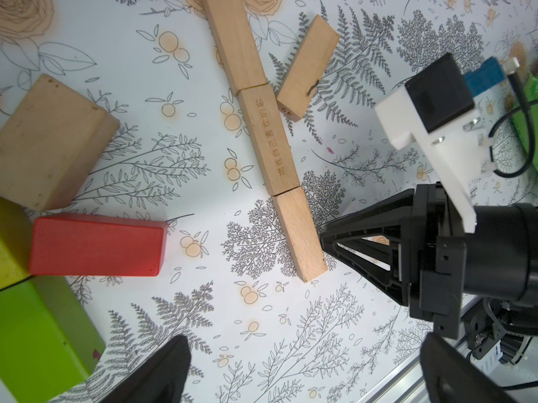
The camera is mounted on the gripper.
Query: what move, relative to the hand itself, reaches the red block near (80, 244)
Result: Looks like 12 cm to the left, 2 cm up and 4 cm forward.
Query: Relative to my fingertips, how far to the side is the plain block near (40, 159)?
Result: 13 cm to the left to line up with the plain block near (40, 159).
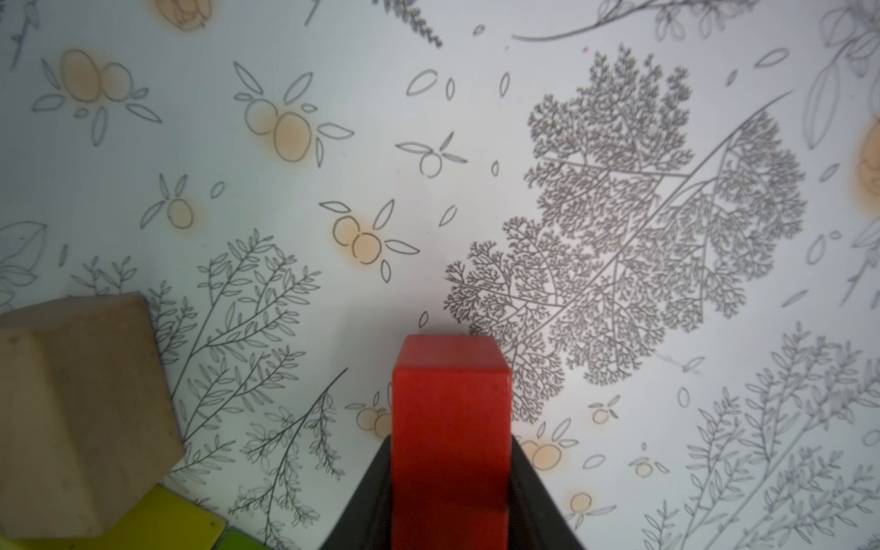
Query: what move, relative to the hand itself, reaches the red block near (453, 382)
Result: Looks like 0 cm to the right, 3 cm up and 1 cm back.
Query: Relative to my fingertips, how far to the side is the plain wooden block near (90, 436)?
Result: 10 cm to the left to line up with the plain wooden block near (90, 436).
